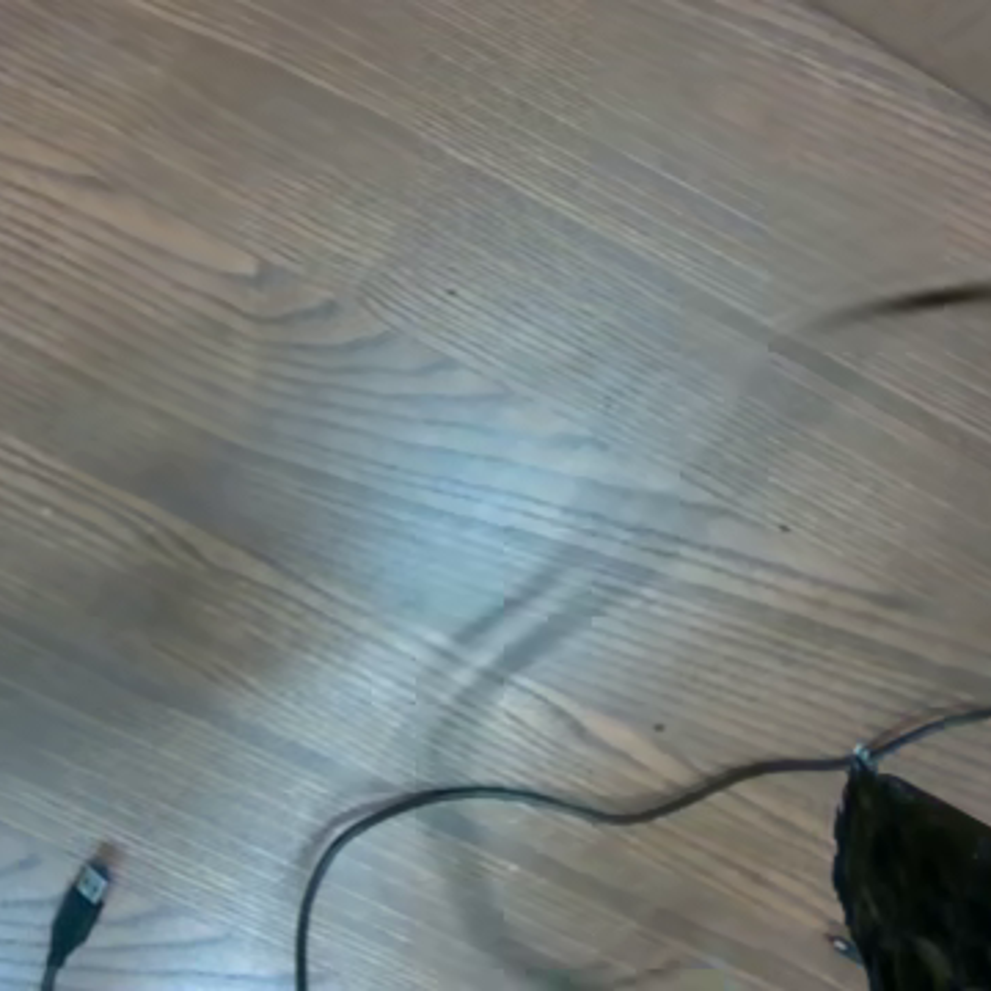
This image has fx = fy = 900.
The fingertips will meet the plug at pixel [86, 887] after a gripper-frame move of 15 cm to the left, 26 cm down and 21 cm forward.
